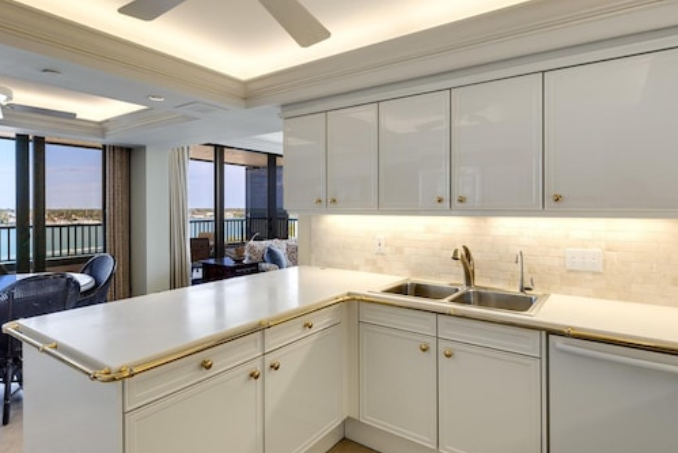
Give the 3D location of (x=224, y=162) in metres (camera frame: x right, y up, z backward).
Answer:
(-2.06, 1.16, -7.00)

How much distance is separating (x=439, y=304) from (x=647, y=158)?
4.04 ft

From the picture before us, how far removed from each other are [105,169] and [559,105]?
5592 mm

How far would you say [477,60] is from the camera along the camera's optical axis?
2.28 meters

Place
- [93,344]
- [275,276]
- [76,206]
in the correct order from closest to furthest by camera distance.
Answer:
[93,344], [275,276], [76,206]

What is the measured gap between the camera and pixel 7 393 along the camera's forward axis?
284 centimetres

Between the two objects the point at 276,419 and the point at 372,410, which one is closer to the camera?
the point at 276,419

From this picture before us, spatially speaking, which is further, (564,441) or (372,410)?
(372,410)

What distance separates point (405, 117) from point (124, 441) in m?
2.26

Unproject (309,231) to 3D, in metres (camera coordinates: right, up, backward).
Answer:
(-0.27, -0.04, -3.50)

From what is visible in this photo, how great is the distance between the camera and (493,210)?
237 cm

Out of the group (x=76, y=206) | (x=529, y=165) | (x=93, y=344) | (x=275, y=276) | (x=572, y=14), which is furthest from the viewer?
(x=76, y=206)

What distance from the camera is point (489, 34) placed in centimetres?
208

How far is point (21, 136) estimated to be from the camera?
4.74 meters

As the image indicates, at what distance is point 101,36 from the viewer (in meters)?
2.30

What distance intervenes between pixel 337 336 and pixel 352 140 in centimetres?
136

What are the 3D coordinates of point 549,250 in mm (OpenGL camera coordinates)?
(1262, -140, -2469)

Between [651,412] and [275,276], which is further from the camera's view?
[275,276]

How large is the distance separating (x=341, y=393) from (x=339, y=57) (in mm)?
2162

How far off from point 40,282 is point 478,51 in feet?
11.1

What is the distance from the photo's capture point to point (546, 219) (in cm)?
246

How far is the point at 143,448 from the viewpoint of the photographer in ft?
4.76

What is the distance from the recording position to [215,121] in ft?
12.3
